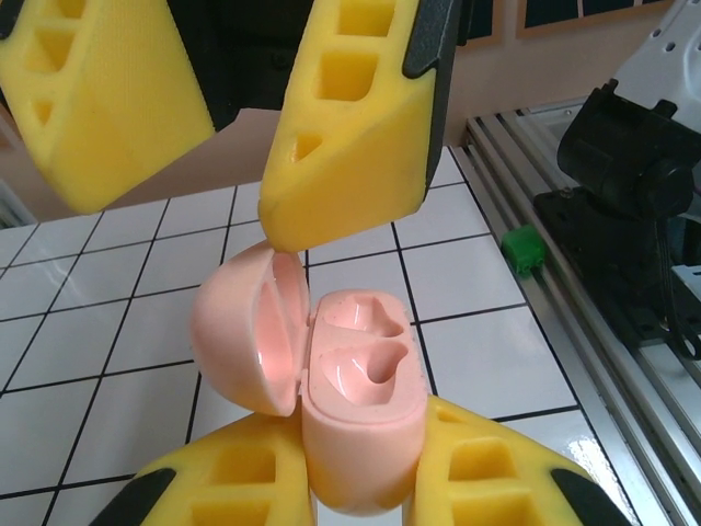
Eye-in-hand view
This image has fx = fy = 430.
- Does the pink charging case at x=362, y=422 or the surface at x=640, y=310 sit farther from the camera?
- the surface at x=640, y=310
- depth from camera for the surface at x=275, y=392
Roughly is fine.
- roughly 7 cm
- Depth of the case lid at x=250, y=329 from the viewer? Roughly is fine.
- roughly 6 cm
- Give me the range from the camera to the surface at x=152, y=81. Roughly is fine.
- roughly 11 cm
- Along the viewing direction, how far away is the surface at x=151, y=403? Roughly is fine.
- roughly 37 cm
